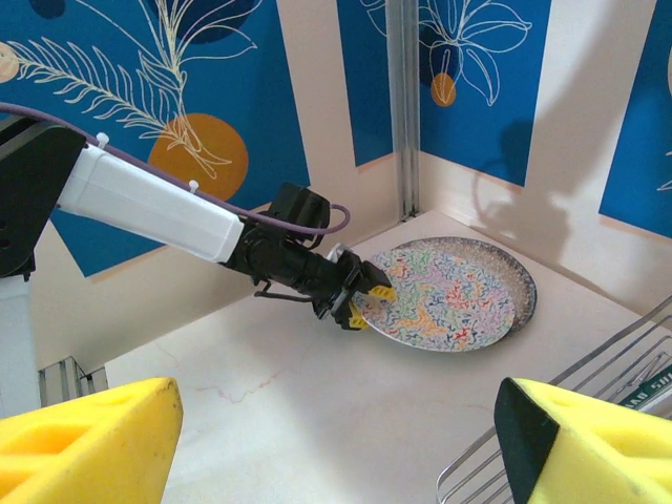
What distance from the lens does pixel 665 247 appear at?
1.780 ft

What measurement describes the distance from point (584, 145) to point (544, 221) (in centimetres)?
14.6

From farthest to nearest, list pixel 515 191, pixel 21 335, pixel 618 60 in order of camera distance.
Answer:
pixel 515 191 → pixel 618 60 → pixel 21 335

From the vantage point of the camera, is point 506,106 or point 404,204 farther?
point 404,204

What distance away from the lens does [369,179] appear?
873 mm

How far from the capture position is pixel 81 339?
0.677 meters

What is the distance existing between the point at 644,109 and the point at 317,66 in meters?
0.476

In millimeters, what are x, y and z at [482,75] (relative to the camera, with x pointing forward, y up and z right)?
(669, 289, 242)

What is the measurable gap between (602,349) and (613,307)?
96 millimetres

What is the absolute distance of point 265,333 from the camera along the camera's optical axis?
666 mm

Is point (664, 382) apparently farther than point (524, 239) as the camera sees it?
No

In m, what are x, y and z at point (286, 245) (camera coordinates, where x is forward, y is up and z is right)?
(0.494, 0.008, -0.057)

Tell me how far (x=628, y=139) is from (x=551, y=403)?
588 mm

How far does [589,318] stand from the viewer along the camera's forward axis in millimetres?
599

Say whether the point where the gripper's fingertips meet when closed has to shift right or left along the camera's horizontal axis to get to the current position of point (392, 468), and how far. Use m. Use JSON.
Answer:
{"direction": "right", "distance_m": 0.064}

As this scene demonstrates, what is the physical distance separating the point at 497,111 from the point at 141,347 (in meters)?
0.702

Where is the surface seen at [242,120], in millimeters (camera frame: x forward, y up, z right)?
(669, 214, -149)

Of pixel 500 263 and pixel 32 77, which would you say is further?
pixel 500 263

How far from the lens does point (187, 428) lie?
0.539 m

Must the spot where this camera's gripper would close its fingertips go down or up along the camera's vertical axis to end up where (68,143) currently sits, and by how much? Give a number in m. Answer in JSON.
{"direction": "up", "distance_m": 0.111}

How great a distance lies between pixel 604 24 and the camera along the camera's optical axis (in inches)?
19.55

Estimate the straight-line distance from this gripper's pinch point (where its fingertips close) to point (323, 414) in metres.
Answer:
0.471

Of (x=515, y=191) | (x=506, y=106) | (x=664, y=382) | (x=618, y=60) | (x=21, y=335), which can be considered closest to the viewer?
(x=21, y=335)

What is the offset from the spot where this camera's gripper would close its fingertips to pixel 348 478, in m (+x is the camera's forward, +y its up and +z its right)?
(0.366, -0.220, 0.014)

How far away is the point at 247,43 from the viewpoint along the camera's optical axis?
623 mm

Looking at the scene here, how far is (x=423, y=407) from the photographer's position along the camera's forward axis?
0.519m

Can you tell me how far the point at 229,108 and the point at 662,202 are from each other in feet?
2.034
